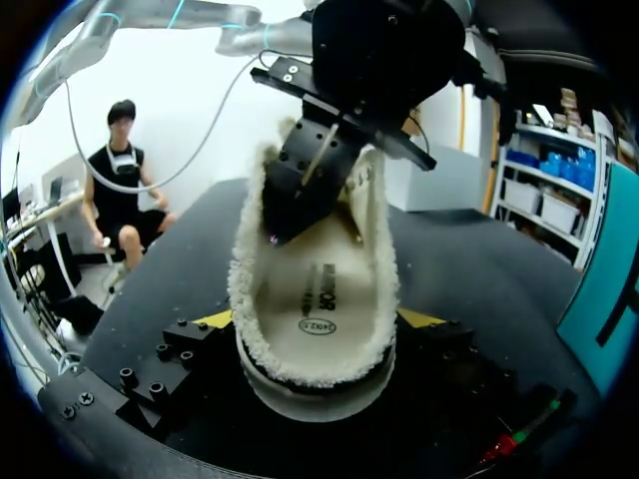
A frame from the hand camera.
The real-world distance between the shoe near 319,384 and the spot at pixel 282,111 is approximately 157.1 centimetres.
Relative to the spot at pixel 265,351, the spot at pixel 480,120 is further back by 130.7 centimetres.
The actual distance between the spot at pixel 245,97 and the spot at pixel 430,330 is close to 161.6 centimetres.
